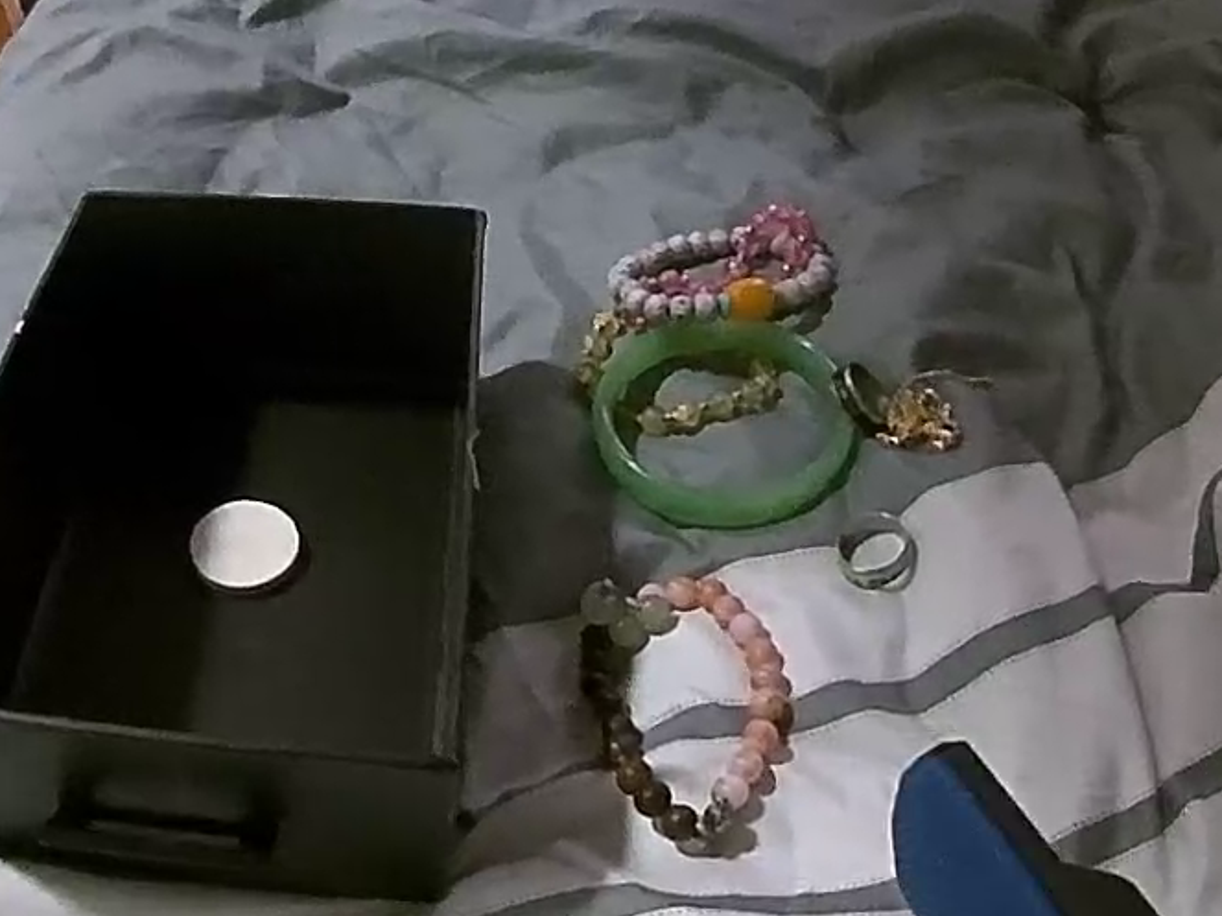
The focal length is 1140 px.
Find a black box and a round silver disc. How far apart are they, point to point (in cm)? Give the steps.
Black box: pixel (61, 587), depth: about 29.1 cm
Round silver disc: pixel (246, 544), depth: about 30.9 cm
Difference in the image plane: about 4.9 cm
Depth difference = 30.9 - 29.1 = 1.8 cm
Total distance = sqrt(difference in the image plane^2 + depth difference^2) = sqrt(4.9^2 + 1.8^2) = 5.2 cm
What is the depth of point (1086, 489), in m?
0.275
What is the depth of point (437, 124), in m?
0.451
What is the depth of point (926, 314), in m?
0.316
